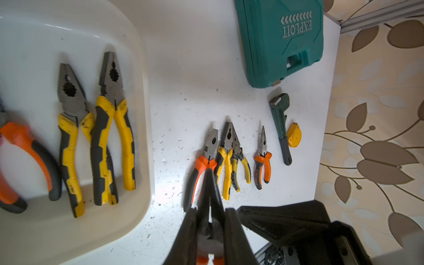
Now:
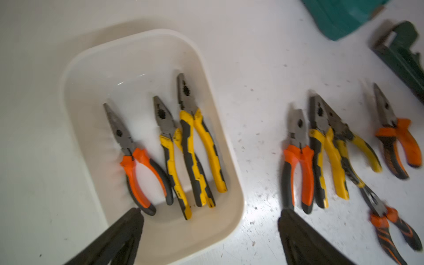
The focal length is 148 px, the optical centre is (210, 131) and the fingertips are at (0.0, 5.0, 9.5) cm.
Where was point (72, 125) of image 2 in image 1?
out of view
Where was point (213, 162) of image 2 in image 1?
[127, 160]
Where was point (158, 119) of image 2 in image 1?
[61, 93]
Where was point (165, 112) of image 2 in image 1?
[76, 89]
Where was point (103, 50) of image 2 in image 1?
out of view
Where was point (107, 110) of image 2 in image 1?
out of view
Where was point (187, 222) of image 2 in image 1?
[76, 219]
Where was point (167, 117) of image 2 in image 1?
[78, 96]
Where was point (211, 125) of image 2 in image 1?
[135, 121]
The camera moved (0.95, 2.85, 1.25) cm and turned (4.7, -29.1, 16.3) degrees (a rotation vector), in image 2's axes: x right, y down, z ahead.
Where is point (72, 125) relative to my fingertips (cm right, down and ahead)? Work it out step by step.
Same point in image 1: out of view, so can't triangulate
Depth ≈ 16.1 cm
Right of the camera = (x - centre x) * depth / focal length = (72 - 210) * 16.1 / 148 = -15.0 cm
Down from the camera = (y - centre y) * depth / focal length = (125 - 131) * 16.1 / 148 = -0.7 cm
Offset = (right, down, depth) - fingertips = (-15.0, -0.7, 16.1) - (0.0, 5.0, 9.5) = (-15.0, -5.7, 6.6) cm
Between the fingers? no
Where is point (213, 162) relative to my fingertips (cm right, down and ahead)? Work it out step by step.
Same point in image 1: (127, 160)
Lens distortion: small
With the camera's turn undone = (127, 160) rotated by (-4.7, 29.1, -16.3) degrees = (219, 179)
Parallax in y = 179 - 162 = 17 px
Pixels from centre = 179 - 131 = 48 px
Depth = (focal length * move down - pixels from centre * move ahead) / parallax = (148 * 2.85 - 48 * 1.25) / 17 = (421.8 - 60) / 17 = 361.8 / 17 = 21.3 cm
Right of the camera ≈ 0.4 cm
Down from the camera ≈ 4.2 cm
Offset = (right, down, depth) - fingertips = (0.4, 4.2, 21.3) - (0.0, 5.0, 9.5) = (0.4, -0.8, 11.8) cm
Between the fingers? no
